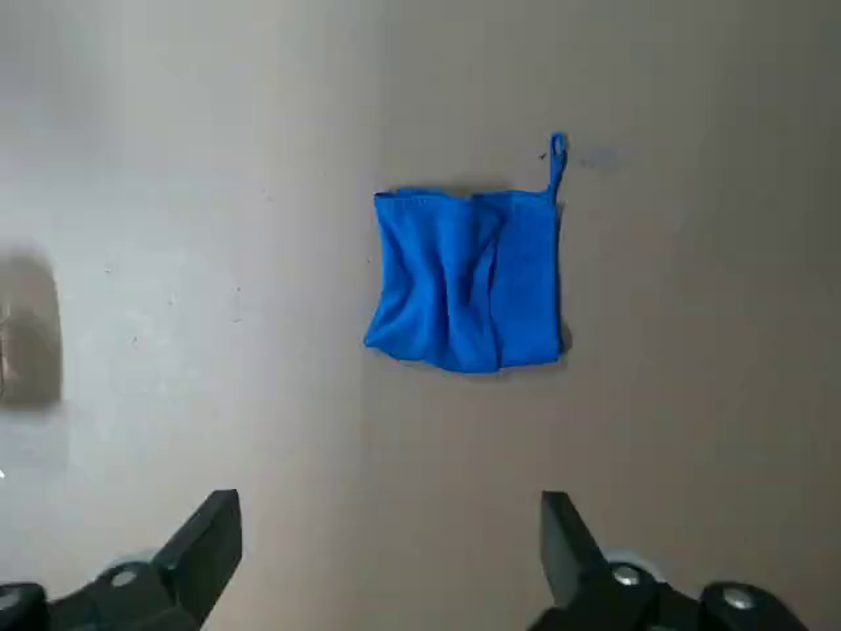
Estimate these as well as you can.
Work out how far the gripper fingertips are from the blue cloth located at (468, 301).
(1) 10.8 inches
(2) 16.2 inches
(1)
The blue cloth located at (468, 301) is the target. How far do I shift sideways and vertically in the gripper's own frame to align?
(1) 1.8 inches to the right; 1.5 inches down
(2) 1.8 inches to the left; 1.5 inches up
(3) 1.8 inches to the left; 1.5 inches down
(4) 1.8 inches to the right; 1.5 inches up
(4)
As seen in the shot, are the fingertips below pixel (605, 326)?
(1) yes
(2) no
(1)
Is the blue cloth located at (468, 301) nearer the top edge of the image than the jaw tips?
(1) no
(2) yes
(2)
